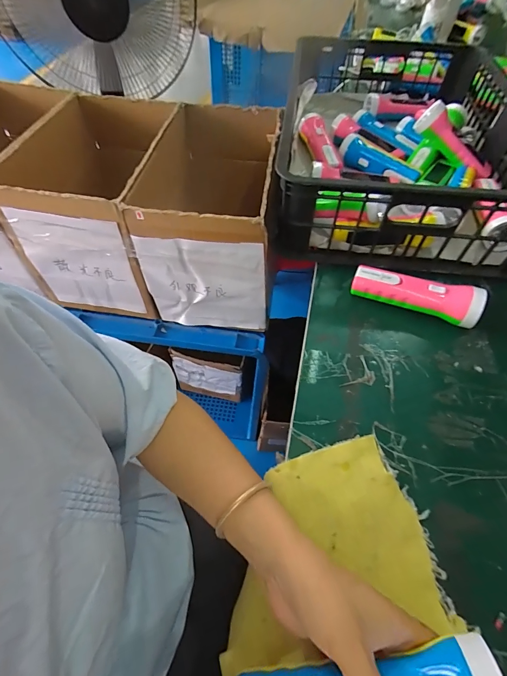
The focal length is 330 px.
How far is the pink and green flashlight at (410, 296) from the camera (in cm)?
44.7
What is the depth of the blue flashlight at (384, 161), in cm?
62.9
